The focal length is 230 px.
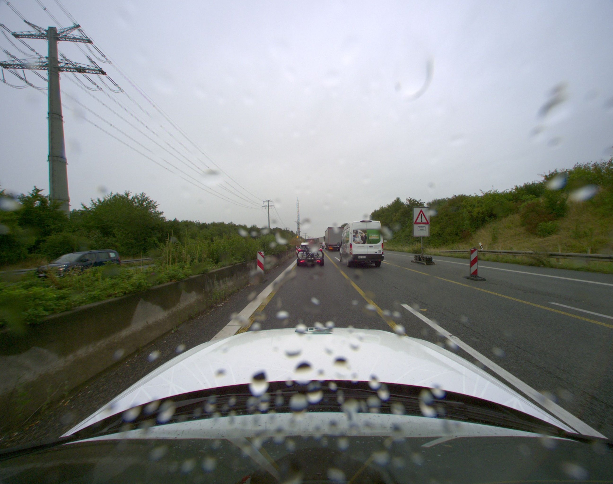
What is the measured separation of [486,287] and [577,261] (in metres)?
9.38

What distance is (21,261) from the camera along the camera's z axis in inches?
767

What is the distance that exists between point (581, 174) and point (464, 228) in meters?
10.7

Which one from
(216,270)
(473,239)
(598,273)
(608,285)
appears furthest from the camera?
(473,239)

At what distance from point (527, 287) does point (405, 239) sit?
3601 centimetres

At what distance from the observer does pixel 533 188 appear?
26.8 metres

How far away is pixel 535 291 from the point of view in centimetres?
662

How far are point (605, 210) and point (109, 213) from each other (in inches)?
1937

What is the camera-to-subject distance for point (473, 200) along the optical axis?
1175 inches

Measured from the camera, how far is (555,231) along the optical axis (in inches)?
693

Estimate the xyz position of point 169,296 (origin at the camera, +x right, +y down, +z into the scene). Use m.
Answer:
(-2.62, 1.02, 4.24)

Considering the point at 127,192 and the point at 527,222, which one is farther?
the point at 127,192

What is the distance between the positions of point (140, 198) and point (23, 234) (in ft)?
48.5

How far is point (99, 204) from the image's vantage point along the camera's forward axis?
34497mm

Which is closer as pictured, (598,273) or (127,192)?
(598,273)

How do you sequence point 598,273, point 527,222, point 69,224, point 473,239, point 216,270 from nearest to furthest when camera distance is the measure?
1. point 216,270
2. point 598,273
3. point 527,222
4. point 473,239
5. point 69,224

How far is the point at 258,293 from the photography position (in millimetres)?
7013

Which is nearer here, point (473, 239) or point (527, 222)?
point (527, 222)

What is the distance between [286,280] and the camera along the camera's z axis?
958cm

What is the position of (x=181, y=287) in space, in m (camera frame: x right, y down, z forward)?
(-2.60, 0.92, 4.63)

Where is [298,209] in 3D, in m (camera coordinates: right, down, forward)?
(-3.01, -7.64, 56.74)

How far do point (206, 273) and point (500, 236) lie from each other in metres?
25.9

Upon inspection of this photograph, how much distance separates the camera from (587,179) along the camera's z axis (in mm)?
22950
